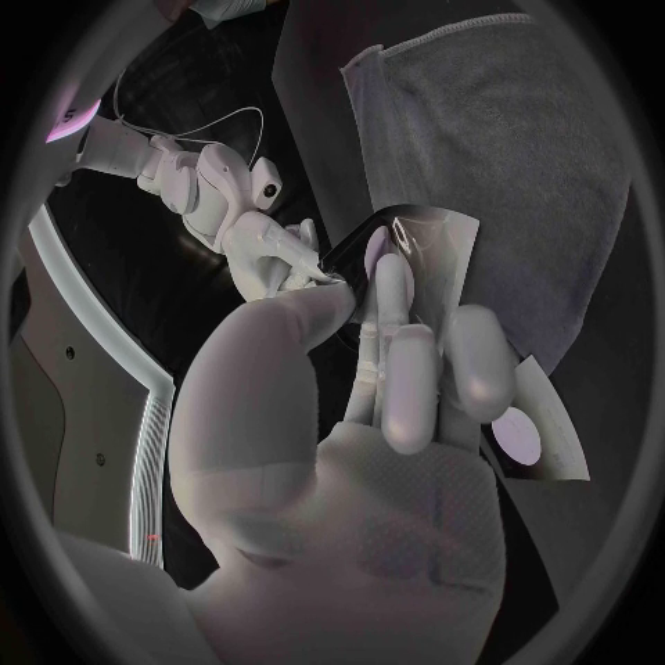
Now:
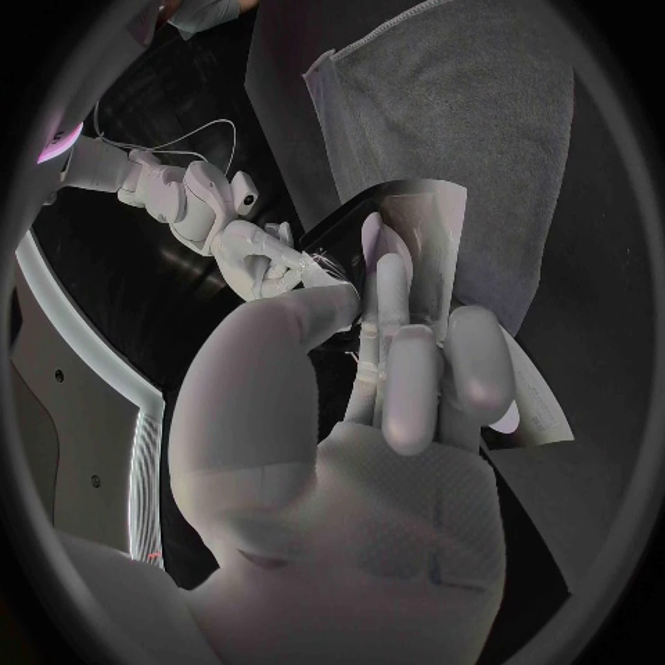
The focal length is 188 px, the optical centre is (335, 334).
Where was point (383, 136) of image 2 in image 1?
[431, 145]
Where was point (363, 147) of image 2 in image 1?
[407, 154]
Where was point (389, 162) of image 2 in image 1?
[436, 175]
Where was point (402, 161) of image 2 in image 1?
[451, 176]
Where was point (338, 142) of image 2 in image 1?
[377, 144]
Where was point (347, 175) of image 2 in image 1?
[383, 180]
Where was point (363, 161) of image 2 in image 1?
[405, 168]
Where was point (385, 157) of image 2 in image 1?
[432, 168]
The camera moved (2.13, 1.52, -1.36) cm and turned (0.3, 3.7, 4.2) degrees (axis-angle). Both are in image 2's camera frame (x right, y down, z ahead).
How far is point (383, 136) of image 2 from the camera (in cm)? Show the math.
In image 1: (431, 145)
Lens distortion: too large to triangulate
Depth by eye ≈ 14.2 cm
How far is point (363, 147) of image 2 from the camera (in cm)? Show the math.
In image 1: (407, 154)
Lens distortion: too large to triangulate
Depth by eye ≈ 17.1 cm
